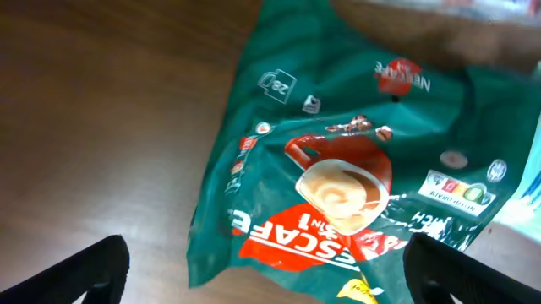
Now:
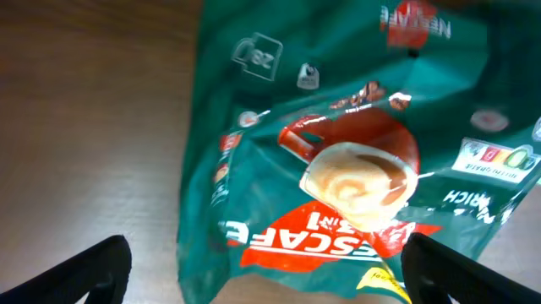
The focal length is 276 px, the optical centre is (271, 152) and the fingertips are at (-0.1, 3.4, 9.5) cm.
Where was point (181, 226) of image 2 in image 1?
[198, 206]
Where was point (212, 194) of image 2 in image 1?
[227, 183]
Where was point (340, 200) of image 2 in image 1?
[325, 203]
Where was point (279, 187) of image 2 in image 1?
[280, 187]
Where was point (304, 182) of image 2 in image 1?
[299, 185]
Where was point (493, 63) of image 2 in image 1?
[464, 116]
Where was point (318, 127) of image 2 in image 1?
[316, 144]
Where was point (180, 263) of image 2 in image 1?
[191, 239]
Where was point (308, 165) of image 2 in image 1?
[304, 172]
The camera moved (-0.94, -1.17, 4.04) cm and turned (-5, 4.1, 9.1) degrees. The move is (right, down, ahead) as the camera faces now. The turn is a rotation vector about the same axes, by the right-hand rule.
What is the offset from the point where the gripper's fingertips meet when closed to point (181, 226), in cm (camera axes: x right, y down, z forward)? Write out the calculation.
Match in image 1: (198, 206)
Lens distortion: small
Without the rotation = (198, 206) rotated by (5, -4.1, -9.1) degrees = (185, 195)
Parallax in y = 195 − 226 = -31 px
Pixels from centre = 195 − 152 = 43 px
Depth = (focal length × move down − pixels from centre × move ahead) / parallax = (276 × (-1.17) − 43 × 4.04) / (-31) = (-322.92 − 173.72) / (-31) = -496.64 / (-31) = 16.0 cm
Right of the camera = (x − centre x) × depth / focal length = (181 − 271) × 16.0 / 276 = -5.2 cm
Down from the camera = (y − centre y) × depth / focal length = (226 − 152) × 16.0 / 276 = 4.3 cm
Offset = (right, down, depth) − fingertips = (-5.2, 4.3, 16.0) − (-0.1, 3.4, 9.5) = (-5.1, 0.9, 6.5) cm
Between the fingers? no
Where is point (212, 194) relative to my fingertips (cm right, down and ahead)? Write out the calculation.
Match in image 1: (227, 183)
Lens distortion: small
Without the rotation = (227, 183) rotated by (5, -4.1, -9.1) degrees = (211, 167)
Parallax in y = 167 − 194 = -27 px
Pixels from centre = 167 − 152 = 15 px
Depth = (focal length × move down − pixels from centre × move ahead) / parallax = (276 × (-1.17) − 15 × 4.04) / (-27) = (-322.92 − 60.6) / (-27) = -383.52 / (-27) = 14.2 cm
Right of the camera = (x − centre x) × depth / focal length = (212 − 271) × 14.2 / 276 = -3.0 cm
Down from the camera = (y − centre y) × depth / focal length = (194 − 152) × 14.2 / 276 = 2.2 cm
Offset = (right, down, depth) − fingertips = (-3.0, 2.2, 14.2) − (-0.1, 3.4, 9.5) = (-2.9, -1.2, 4.7) cm
Between the fingers? no
